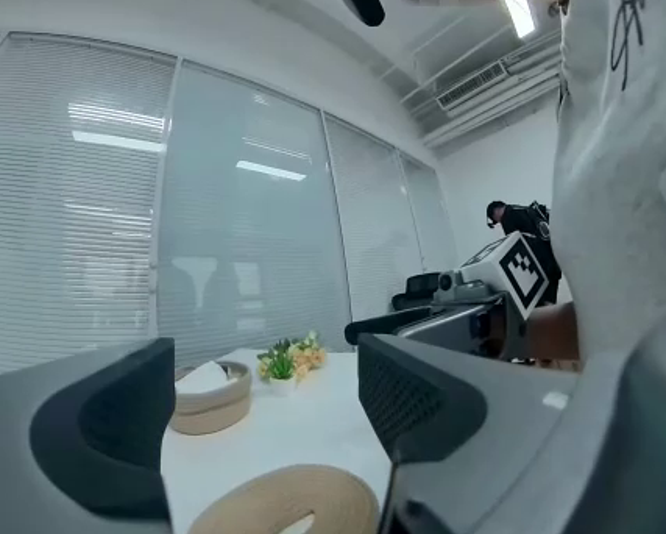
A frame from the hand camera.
range to the point at column 226, row 88 (m) = 1.02
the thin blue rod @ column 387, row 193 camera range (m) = not visible
box pixel = column 212, row 400
camera range to the point at column 240, row 83 (m) = 1.09
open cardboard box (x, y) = not visible
